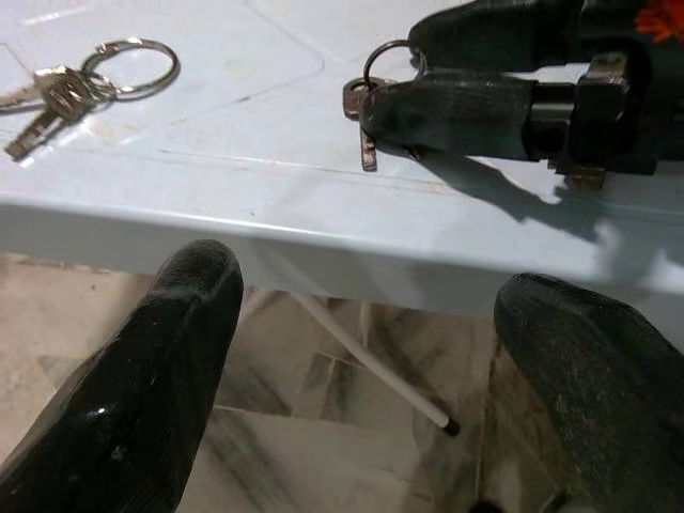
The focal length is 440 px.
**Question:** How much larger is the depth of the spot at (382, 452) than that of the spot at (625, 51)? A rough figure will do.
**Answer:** 72 cm.

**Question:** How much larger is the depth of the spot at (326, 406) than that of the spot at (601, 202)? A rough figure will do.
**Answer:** 69 cm.

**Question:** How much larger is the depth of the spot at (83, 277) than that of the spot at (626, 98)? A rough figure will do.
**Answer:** 83 cm.

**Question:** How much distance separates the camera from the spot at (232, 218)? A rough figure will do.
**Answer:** 16 cm.

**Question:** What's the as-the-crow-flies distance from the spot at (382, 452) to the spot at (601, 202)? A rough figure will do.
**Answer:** 77 cm.

